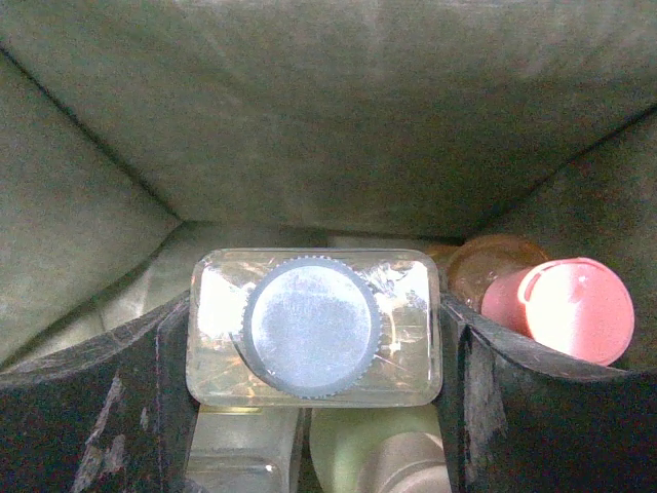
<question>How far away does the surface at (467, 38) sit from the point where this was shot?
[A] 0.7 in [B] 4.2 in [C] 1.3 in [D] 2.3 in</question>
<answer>B</answer>
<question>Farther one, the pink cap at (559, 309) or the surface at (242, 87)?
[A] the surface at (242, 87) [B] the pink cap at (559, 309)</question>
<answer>A</answer>
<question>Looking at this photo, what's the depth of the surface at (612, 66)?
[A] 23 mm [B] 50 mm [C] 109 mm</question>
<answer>C</answer>
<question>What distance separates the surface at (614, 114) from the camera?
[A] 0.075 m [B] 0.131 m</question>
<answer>B</answer>
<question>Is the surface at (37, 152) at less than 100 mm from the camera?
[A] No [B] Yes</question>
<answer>A</answer>
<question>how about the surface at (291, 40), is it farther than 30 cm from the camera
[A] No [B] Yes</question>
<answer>A</answer>
